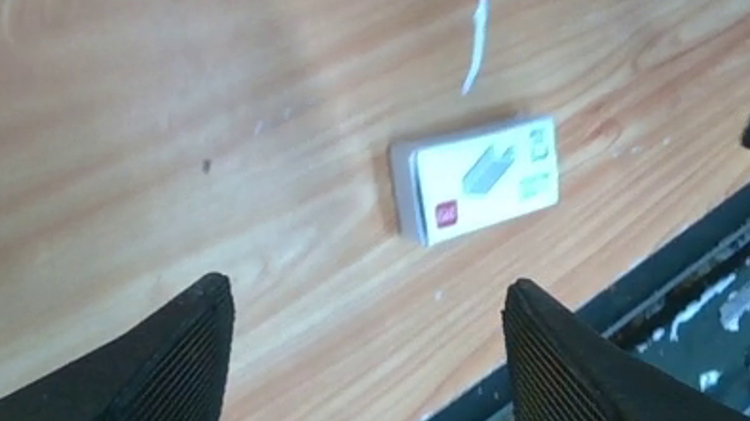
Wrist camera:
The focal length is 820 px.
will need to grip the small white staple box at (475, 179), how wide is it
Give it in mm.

about 32 millimetres

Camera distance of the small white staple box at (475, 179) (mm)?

about 261 millimetres

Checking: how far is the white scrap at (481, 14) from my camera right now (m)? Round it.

about 0.28 metres

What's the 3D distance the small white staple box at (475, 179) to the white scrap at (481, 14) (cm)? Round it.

about 6 centimetres

